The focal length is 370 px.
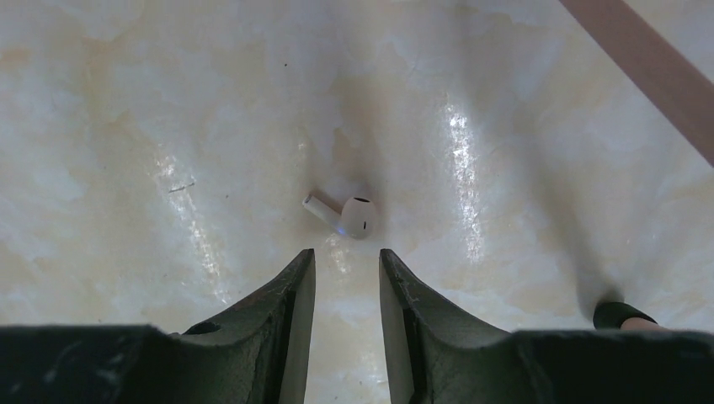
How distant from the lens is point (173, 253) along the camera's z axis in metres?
0.17

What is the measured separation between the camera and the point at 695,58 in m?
0.13

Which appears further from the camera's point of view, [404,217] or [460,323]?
[404,217]

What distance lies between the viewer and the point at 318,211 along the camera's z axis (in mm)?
159

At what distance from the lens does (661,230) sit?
0.16 metres

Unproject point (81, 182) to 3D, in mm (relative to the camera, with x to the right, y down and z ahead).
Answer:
(-122, -10, 159)

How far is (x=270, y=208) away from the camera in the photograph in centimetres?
16.1

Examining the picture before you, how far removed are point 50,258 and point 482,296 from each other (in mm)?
210

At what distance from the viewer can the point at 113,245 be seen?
170mm

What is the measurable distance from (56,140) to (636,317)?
26.1cm

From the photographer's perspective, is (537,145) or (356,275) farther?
(356,275)

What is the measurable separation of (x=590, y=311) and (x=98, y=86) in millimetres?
241

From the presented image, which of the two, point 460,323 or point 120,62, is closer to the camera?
point 460,323

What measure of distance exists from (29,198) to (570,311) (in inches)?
10.18

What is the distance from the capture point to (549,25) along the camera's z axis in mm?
130

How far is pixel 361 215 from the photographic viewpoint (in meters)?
0.15

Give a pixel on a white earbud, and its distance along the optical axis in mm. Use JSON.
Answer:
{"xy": [349, 215], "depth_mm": 154}

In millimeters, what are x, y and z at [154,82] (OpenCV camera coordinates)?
(-80, -48, 142)
